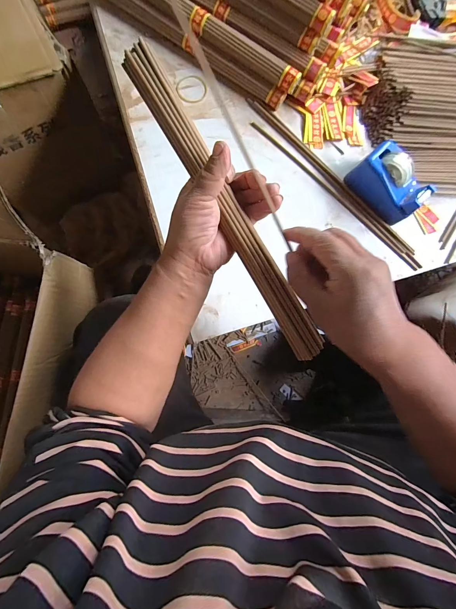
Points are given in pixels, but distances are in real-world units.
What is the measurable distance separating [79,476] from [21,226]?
0.921 feet

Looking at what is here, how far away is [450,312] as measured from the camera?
0.717 m

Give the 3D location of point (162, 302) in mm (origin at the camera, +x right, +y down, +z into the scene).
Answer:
(-63, -3, 261)

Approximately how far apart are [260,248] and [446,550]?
23.5 centimetres

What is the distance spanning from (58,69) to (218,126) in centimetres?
28.0

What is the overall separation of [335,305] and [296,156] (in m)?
0.289

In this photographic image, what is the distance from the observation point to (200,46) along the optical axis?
374 millimetres

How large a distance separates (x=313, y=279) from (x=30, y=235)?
1.112 feet

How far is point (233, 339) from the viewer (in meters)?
0.805

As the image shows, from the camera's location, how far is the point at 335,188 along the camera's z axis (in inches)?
16.06

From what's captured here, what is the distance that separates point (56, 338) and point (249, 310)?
267 mm

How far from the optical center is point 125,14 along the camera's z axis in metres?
0.376

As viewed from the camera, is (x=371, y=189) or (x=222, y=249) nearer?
(x=222, y=249)

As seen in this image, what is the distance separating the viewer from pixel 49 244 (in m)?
0.769

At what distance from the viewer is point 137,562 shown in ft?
0.510

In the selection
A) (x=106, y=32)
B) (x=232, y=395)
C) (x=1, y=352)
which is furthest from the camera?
(x=232, y=395)

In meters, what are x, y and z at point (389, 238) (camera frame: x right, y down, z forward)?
(0.228, -0.096, 0.415)

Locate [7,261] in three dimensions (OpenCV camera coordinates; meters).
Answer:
(-0.525, -0.105, 0.622)

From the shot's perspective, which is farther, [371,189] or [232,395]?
[232,395]

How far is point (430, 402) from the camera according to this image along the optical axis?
231 millimetres

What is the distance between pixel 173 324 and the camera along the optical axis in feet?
0.893

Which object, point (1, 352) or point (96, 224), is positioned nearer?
point (1, 352)

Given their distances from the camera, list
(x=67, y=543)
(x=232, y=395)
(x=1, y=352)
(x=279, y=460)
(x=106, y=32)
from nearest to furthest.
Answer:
1. (x=67, y=543)
2. (x=279, y=460)
3. (x=106, y=32)
4. (x=1, y=352)
5. (x=232, y=395)
